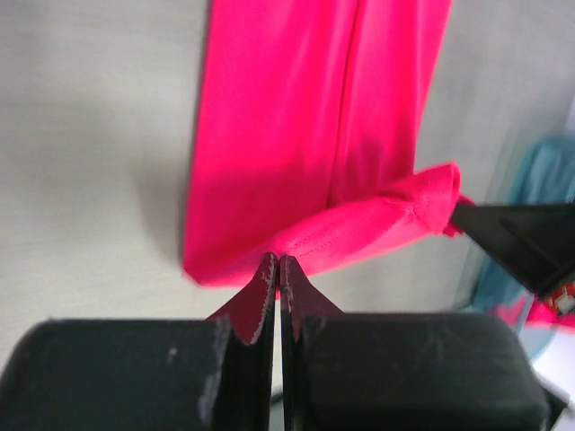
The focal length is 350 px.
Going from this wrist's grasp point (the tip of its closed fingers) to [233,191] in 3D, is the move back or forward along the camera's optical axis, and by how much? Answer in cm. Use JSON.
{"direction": "forward", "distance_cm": 6.7}

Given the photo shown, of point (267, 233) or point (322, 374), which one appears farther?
point (267, 233)

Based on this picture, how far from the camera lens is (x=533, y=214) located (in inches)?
9.40

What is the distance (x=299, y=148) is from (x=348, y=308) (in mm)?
177

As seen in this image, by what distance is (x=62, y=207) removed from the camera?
0.555 ft

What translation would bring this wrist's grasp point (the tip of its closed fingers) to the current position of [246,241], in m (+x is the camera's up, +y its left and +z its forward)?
(0.003, 0.024, 0.080)

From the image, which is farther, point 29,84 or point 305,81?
point 305,81

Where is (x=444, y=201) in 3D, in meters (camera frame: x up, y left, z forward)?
(0.010, -0.101, 0.227)

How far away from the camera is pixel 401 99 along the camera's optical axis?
272 millimetres

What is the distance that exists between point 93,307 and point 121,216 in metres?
0.054

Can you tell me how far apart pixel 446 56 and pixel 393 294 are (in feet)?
0.782

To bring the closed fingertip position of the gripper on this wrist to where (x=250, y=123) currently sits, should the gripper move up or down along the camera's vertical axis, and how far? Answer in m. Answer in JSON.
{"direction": "up", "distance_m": 0.074}

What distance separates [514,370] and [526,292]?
21.81 inches

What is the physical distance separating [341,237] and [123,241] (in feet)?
0.390

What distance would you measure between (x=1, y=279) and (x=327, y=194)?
194 millimetres

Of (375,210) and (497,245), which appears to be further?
(497,245)

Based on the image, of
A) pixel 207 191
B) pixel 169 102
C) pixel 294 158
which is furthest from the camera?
pixel 294 158

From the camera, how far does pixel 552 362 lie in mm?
628

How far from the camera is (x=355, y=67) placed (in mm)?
237

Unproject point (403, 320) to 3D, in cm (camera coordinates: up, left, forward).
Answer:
(-1.0, -1.1, 3.4)

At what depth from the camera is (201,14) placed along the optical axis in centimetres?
17.9

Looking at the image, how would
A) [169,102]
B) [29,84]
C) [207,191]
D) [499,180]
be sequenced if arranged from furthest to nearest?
[499,180] > [207,191] > [169,102] > [29,84]

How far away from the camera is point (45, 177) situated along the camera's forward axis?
161mm

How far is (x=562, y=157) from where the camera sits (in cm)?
49.8

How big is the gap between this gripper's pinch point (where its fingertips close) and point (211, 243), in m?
0.081

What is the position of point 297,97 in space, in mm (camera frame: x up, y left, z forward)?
(76, -6, 222)

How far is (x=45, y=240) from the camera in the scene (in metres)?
0.169
